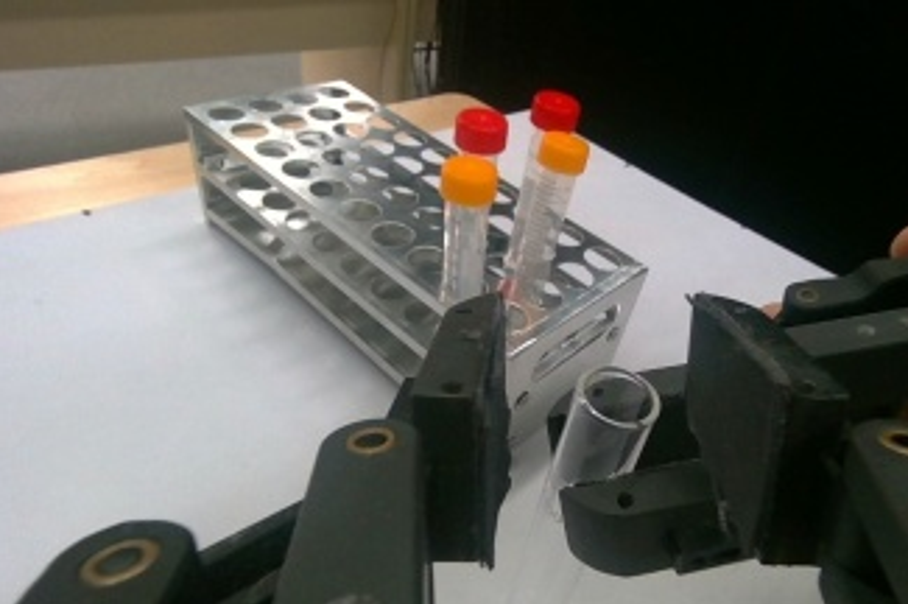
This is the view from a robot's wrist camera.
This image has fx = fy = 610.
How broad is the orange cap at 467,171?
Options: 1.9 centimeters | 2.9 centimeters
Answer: 1.9 centimeters
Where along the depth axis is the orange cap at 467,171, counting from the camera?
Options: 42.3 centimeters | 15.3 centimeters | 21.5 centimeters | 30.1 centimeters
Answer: 21.5 centimeters
